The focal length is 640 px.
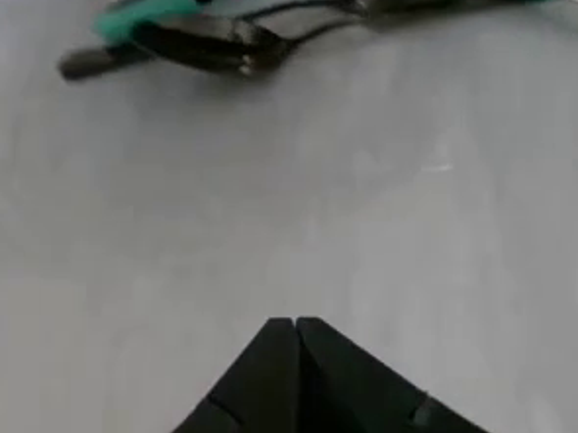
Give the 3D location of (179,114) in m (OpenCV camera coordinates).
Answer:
(-0.048, -0.044, 0.275)

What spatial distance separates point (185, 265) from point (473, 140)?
4.51 inches

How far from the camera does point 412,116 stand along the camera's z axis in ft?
0.832

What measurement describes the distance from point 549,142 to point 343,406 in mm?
188

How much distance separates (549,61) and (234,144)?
0.128 meters

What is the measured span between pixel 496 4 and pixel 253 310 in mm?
179

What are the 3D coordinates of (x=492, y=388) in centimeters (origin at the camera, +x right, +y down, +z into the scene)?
(5.6, 4.8, 18.2)

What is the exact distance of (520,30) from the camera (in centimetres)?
27.5

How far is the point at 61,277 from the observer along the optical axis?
229 mm

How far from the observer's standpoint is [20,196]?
25.8 centimetres

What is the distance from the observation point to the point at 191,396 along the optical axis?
19.2 cm

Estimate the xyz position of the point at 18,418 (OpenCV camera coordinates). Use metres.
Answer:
(-0.087, 0.065, 0.195)

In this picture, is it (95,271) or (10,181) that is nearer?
(95,271)

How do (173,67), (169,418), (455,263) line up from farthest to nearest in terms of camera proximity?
(173,67)
(455,263)
(169,418)

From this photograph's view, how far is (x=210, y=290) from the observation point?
0.708ft

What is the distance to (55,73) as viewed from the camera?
0.310 m

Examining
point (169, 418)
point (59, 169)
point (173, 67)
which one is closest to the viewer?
point (169, 418)

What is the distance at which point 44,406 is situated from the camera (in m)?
0.196

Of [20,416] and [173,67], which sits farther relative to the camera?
[173,67]

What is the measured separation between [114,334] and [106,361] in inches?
0.40

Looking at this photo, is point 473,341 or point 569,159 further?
point 569,159

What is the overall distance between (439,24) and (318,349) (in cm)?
22.9

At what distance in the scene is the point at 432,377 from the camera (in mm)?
186
